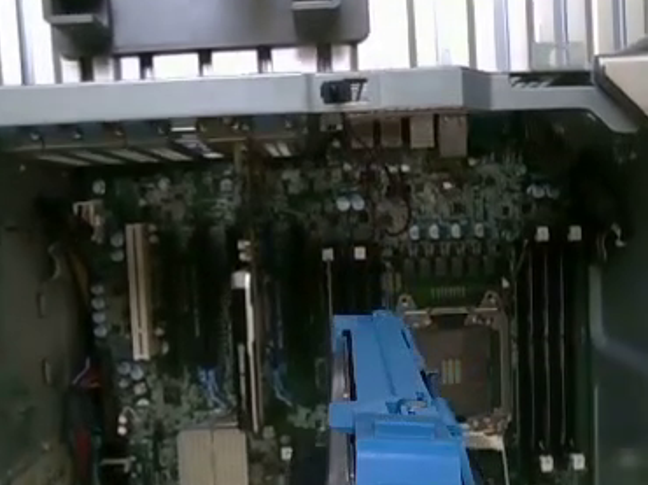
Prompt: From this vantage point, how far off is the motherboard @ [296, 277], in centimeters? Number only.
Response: 44.9

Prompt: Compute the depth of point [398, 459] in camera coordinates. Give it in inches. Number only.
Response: 4.4

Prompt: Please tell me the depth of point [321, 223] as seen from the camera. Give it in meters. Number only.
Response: 0.448

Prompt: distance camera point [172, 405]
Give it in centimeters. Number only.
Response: 45.3

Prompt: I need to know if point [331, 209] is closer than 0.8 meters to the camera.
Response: yes

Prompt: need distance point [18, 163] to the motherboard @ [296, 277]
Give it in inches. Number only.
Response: 7.0

